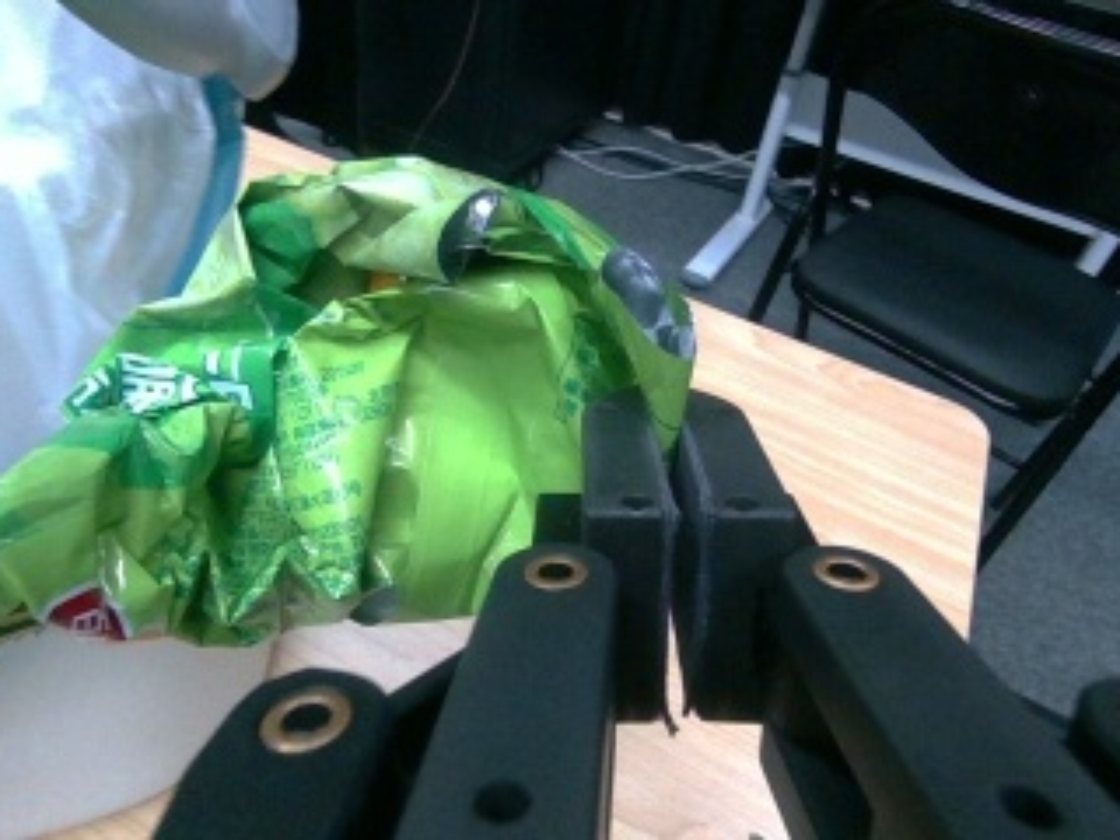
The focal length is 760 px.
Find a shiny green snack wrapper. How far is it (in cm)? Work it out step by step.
Location: (309, 449)
Edge pixels: (121, 326), (424, 617)
Apparent span = √((424 - 121)² + (617 - 326)²) = 420 px
Physical span ≈ 5.7 cm
Distance from the camera = focal length · physical span / apparent span = 760 · 5.7 / 420 = 10.3 cm
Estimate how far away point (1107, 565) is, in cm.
131.5
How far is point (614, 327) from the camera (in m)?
0.108
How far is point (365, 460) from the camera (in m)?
0.096
